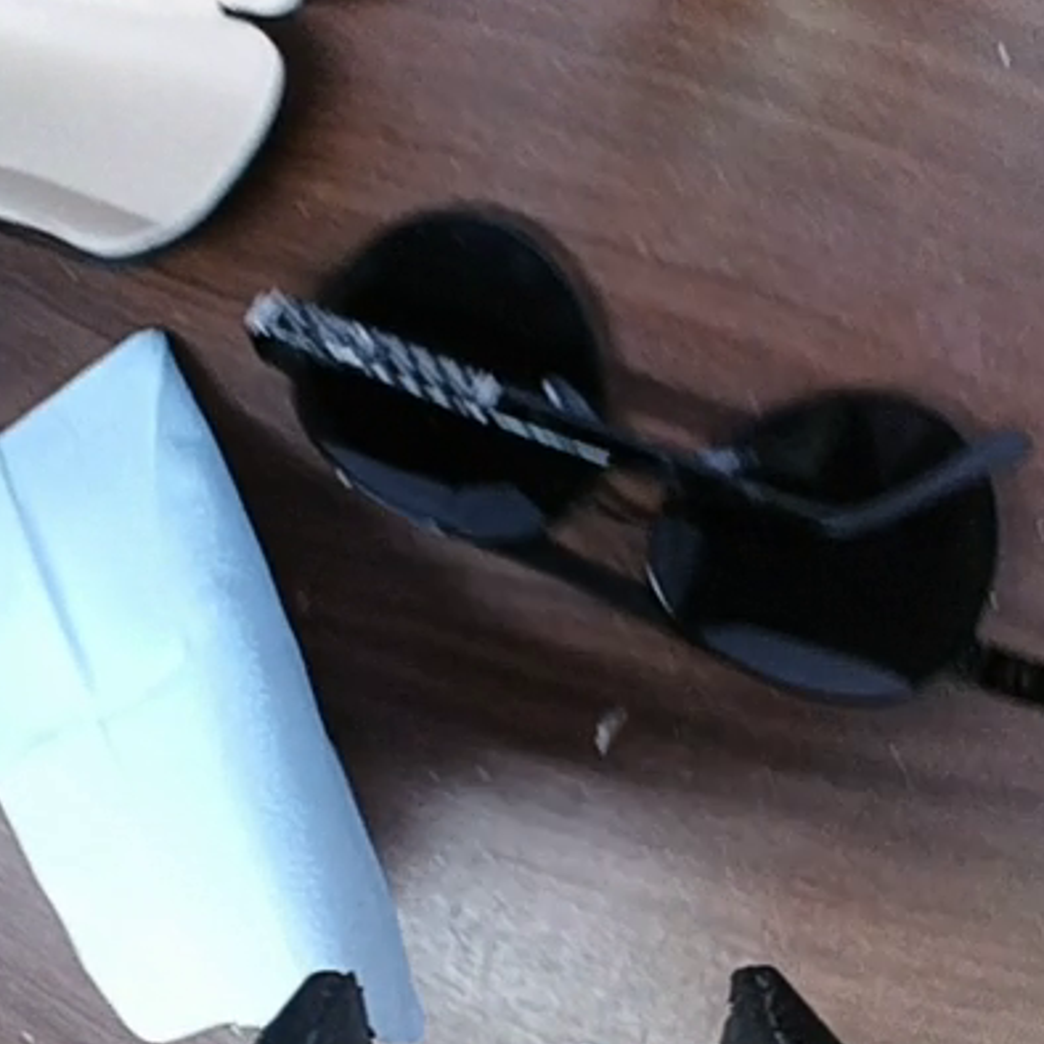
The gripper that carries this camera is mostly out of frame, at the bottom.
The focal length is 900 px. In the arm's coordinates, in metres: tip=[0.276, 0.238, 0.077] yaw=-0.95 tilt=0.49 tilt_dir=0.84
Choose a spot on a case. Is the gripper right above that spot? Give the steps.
Case: at (64, 72)
Spot straight below the gripper: (583, 851)
Gap right in the picture ≈ -0.114 m
Gap up in the picture ≈ 0.169 m
Picture right, in the arm's axes = (cos(yaw), sin(yaw)) = (cos(-0.95), sin(-0.95)) = (0.582, -0.813)
Picture up, in the arm's axes = (-sin(yaw), cos(yaw)) = (0.813, 0.582)
Move = gap right × picture right + gap up × picture up = -0.114 × (0.582, -0.813) + 0.169 × (0.813, 0.582) = (0.071, 0.191) m
Target = tip + move = (0.276, 0.238) + (0.071, 0.191) = (0.347, 0.429) m
Distance to move = √(0.071² + 0.191²) = 0.204 m
Lined up (within 0.02 m)? 0.204 ≥ 0.02, so no
